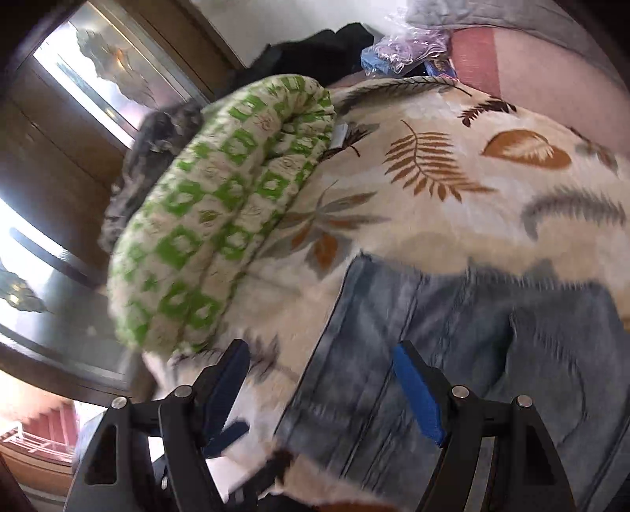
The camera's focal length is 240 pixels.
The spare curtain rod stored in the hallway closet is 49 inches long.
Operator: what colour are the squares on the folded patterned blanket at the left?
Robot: The squares are green.
Operator: distance from pixel x=273, y=281 to the pants at x=453, y=347? Give it in m. Number only.
Robot: 0.211
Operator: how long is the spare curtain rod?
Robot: The spare curtain rod is 49 inches long.
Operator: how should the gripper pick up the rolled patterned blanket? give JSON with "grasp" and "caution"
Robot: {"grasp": "pinch a thick fold near the middle of the roll", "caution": "lift slowly so it doesn't unroll or drag the sheet"}
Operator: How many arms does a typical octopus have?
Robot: A typical octopus has eight arms.
Operator: how far away is pixel x=381, y=368 from the camera in this shot
Give it in m. Number only.
Robot: 0.177
Operator: the depth at pixel x=228, y=262? Give it in m. Number only.
Robot: 0.287
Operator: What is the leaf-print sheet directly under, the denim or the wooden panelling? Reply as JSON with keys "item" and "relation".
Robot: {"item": "denim", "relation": "the sheet is under it"}
Operator: Figure out whether pixel x=353, y=104 or the pants at x=453, y=347 is nearer the camera.
Robot: pants at x=453, y=347
